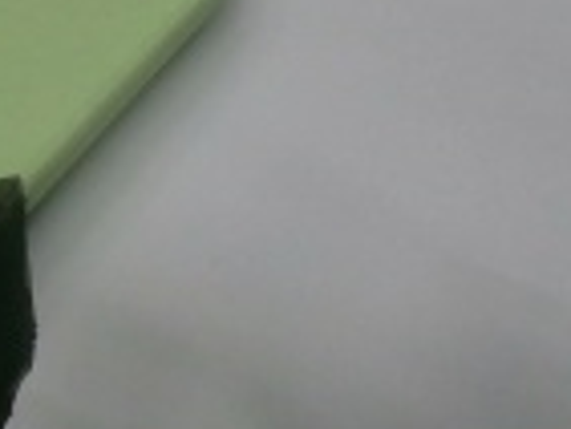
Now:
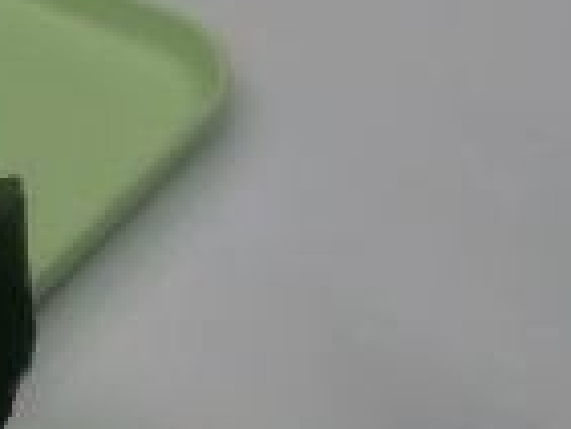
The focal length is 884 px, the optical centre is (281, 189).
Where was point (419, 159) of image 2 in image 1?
[458, 35]
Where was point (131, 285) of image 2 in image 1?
[129, 198]
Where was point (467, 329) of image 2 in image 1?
[516, 236]
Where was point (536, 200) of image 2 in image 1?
out of view
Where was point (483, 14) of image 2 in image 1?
out of view
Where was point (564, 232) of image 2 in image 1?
out of view
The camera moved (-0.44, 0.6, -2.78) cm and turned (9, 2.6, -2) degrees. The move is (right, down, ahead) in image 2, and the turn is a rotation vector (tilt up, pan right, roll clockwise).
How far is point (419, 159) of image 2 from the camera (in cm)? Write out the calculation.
Same point in image 1: (458, 35)
Lens distortion: small
Corrected for the turn = (458, 35) rotated by (-9, -2.6, 2) degrees = (417, 181)
Disparity in y = 181 - 159 = 22 px
Pixels from centre = 181 - 189 = -8 px
Depth = (focal length * move down - pixels from centre * move ahead) / disparity = (884 * 0.6 - (-8) * (-2.78)) / 22 = (530.4 - 22.24) / 22 = 508.16 / 22 = 23.1 cm
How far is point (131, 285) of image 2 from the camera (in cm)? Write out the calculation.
Same point in image 1: (129, 198)
Lens distortion: small
Corrected for the turn = (129, 198) rotated by (-9, -2.6, 2) degrees = (82, 333)
Disparity in x = 82 - 131 = -49 px
Pixels from centre = 82 - 281 = -199 px
Depth = (focal length * move right - pixels from centre * move ahead) / disparity = (884 * (-0.44) - (-199) * (-2.78)) / (-49) = (-388.96 - 553.22) / (-49) = -942.18 / (-49) = 19.2 cm
